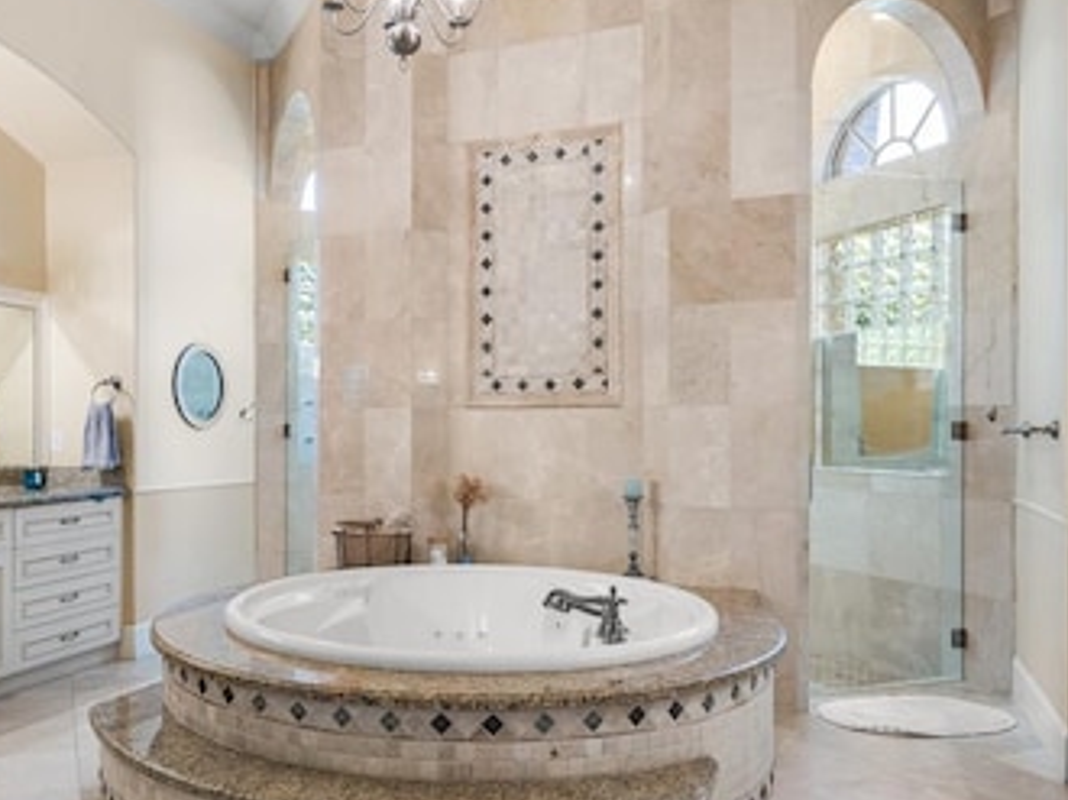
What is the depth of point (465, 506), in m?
4.41
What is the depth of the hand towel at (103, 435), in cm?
472.7
